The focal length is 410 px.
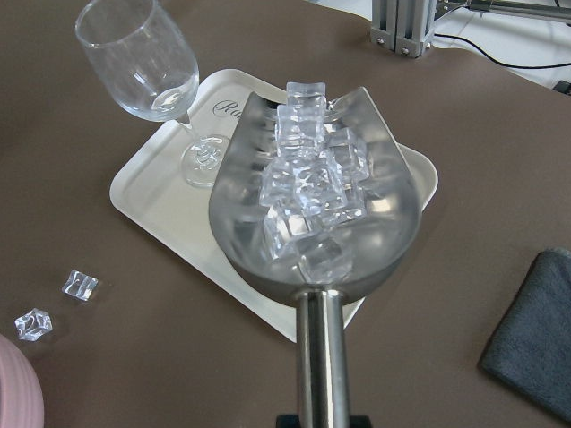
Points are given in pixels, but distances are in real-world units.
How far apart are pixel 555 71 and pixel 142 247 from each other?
56.2 centimetres

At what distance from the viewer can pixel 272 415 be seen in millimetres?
346

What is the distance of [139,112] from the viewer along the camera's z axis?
348mm

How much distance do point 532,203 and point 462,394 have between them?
183 millimetres

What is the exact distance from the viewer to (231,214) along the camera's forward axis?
6.21 inches

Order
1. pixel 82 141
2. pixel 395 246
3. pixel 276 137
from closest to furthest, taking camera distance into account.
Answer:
pixel 395 246 → pixel 276 137 → pixel 82 141

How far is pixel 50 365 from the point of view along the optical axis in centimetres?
40.3

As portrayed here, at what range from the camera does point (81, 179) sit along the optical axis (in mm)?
497

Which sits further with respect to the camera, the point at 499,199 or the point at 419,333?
the point at 499,199

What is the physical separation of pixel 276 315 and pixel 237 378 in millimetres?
64

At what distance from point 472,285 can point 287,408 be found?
19.1 centimetres

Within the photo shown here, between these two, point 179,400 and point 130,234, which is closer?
point 179,400

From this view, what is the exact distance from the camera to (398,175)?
159 mm

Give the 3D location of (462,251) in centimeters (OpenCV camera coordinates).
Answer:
(16.0, 3.4, 37.4)

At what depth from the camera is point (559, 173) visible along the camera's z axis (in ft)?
1.270

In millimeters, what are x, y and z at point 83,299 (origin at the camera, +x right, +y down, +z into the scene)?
(-206, 88, 425)

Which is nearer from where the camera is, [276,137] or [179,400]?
[276,137]

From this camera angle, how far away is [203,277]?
1.351ft

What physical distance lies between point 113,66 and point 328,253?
246 millimetres

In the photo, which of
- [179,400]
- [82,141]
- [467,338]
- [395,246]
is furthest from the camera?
[82,141]

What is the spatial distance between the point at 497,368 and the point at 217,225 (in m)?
0.273

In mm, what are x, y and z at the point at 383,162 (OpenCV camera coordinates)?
(38, -20, 163)

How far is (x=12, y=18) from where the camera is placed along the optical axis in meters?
0.675
